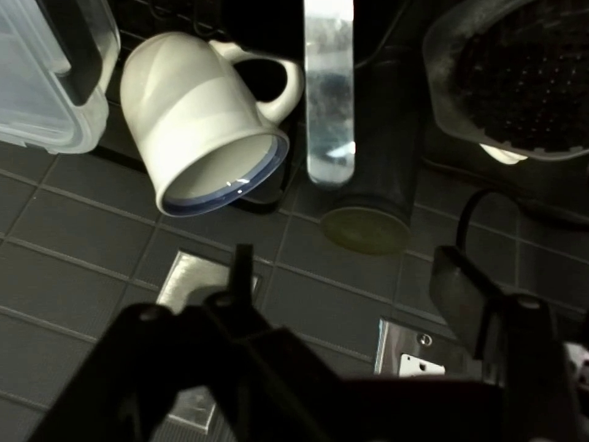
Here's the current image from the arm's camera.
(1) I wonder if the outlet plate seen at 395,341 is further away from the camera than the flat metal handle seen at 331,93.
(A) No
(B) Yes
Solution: (B)
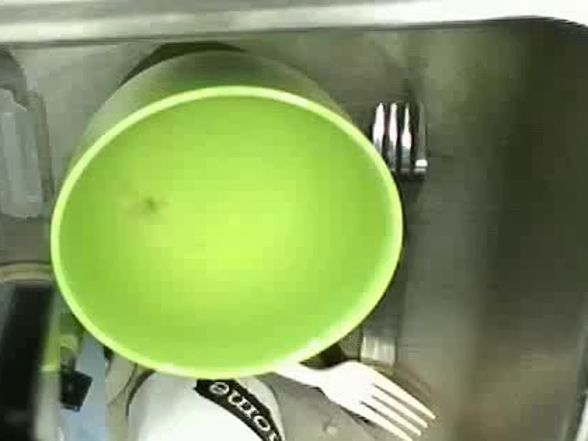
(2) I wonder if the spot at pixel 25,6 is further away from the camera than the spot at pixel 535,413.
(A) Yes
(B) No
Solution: (B)
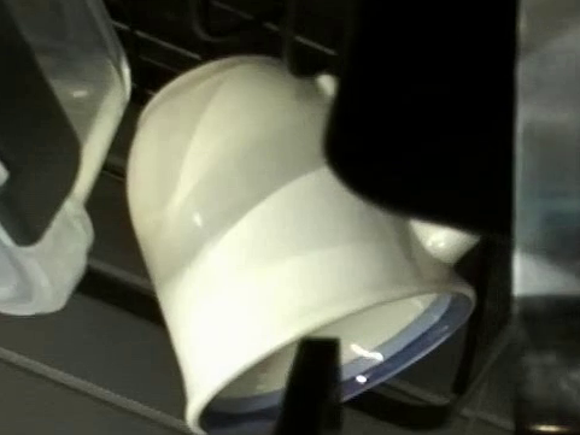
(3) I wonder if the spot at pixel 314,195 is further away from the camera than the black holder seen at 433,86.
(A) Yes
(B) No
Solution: (A)
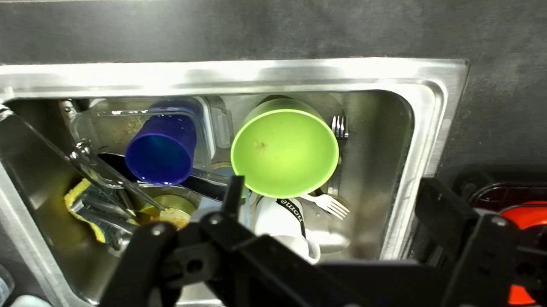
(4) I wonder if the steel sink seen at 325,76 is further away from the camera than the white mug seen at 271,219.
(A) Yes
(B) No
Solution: (B)
